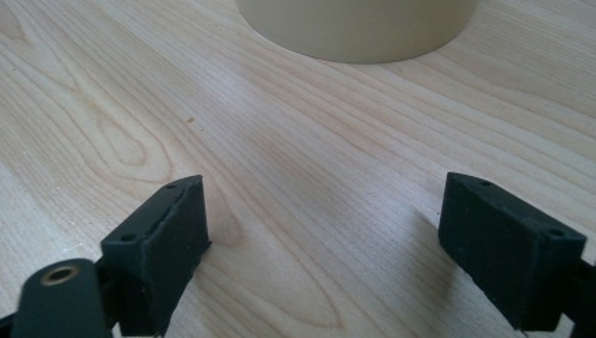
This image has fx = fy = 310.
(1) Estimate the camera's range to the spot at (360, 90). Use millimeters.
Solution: The depth is 134 mm.
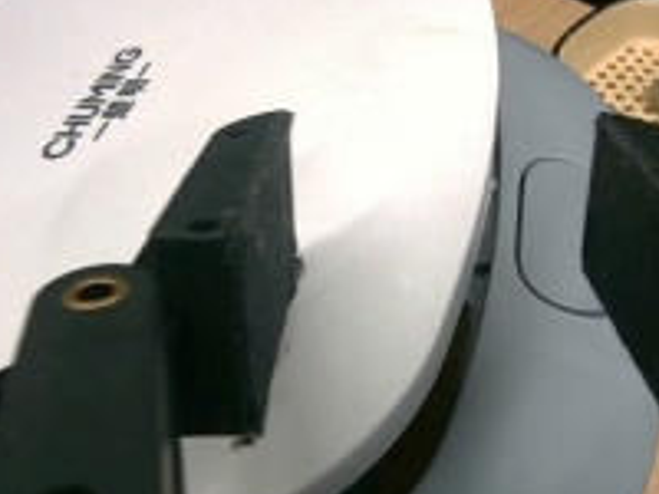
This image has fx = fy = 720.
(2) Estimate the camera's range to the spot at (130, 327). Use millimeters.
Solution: The depth is 72 mm.
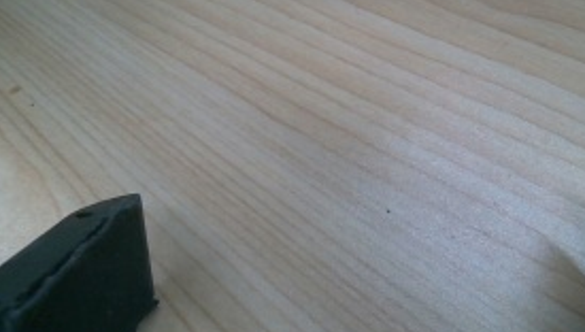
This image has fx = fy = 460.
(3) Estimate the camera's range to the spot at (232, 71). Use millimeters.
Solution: The depth is 126 mm.
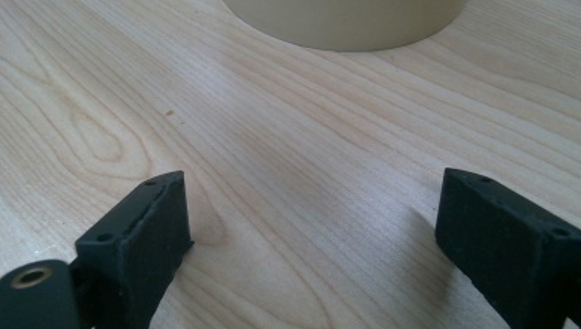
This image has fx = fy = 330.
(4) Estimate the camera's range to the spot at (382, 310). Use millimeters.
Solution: The depth is 92 mm.
